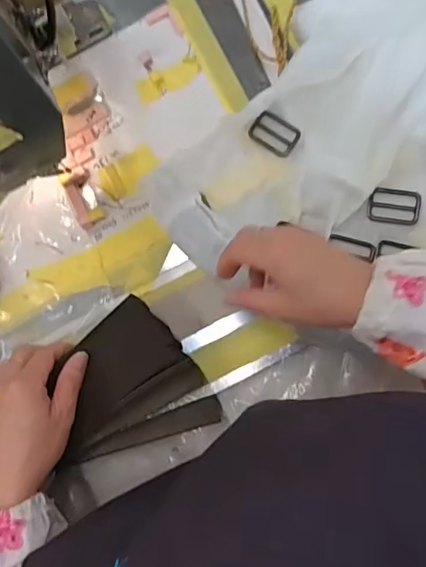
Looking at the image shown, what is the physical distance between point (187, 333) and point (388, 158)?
232 mm

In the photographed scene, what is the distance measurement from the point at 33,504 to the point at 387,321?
0.877ft

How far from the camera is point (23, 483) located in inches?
12.78

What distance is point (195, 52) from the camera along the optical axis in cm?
46.0

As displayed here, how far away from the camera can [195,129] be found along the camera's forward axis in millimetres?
443

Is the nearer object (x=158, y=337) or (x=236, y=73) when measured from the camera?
(x=158, y=337)

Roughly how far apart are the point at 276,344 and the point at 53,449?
0.670 ft

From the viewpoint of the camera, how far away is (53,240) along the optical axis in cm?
44.8

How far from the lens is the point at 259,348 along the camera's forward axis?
1.402 ft

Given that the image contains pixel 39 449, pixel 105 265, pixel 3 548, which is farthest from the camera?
pixel 105 265

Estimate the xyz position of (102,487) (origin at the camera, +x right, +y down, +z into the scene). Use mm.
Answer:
(-102, 189, 425)

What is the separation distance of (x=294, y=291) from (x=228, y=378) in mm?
133

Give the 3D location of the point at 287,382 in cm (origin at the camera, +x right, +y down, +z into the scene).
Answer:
(6.5, 8.8, 41.3)

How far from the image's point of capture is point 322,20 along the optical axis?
42.1cm

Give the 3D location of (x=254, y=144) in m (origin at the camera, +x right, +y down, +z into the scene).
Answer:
(0.038, -0.127, 0.441)

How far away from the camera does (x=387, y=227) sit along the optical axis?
0.422 metres

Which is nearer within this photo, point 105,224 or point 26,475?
point 26,475

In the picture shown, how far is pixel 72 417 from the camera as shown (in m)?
0.366

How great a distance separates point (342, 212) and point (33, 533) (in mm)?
345

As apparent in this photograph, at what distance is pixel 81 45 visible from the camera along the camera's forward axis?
1.549 ft

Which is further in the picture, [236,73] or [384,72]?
[236,73]

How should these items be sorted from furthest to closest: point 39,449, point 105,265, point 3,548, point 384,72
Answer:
point 105,265 > point 384,72 > point 39,449 > point 3,548

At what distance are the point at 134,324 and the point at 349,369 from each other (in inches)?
7.63
